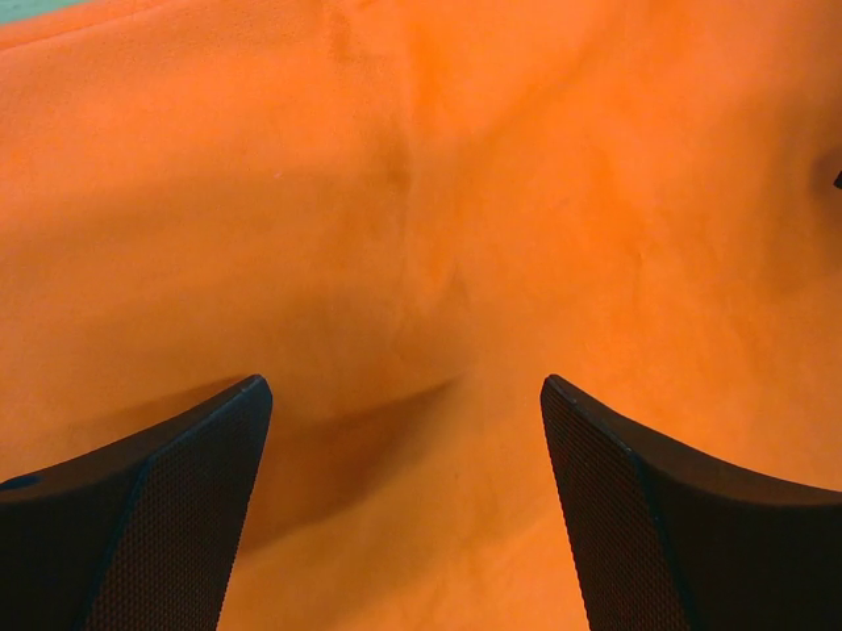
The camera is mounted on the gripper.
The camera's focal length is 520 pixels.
tool tip to the orange cloth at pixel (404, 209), distance please
Report lengths in centimeters. Round it. Number only.
6

